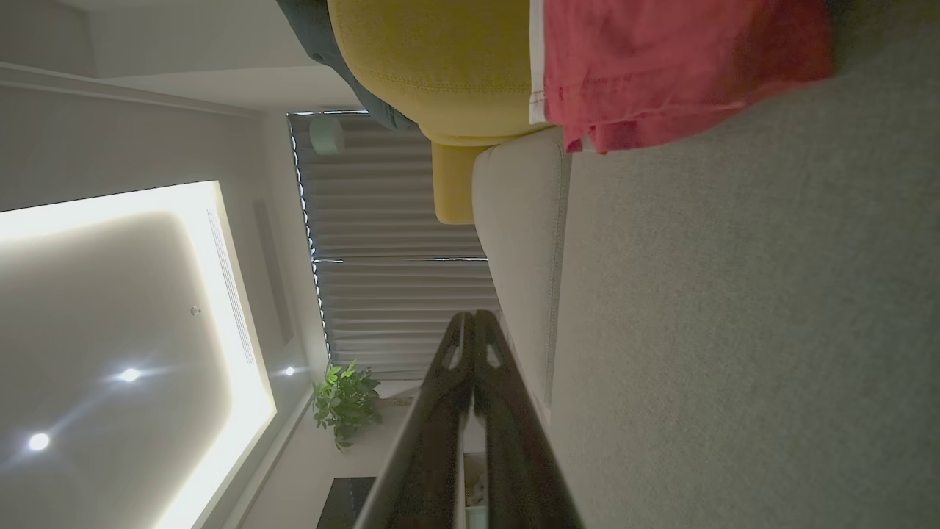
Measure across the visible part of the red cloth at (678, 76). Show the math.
Actual span ≈ 12.5 cm
Endpoints: (544, 76), (828, 76)
Span in the image = 828 − 544 = 284 px
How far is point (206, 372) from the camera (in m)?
2.661
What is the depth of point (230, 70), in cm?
161.8
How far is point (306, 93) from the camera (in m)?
2.396
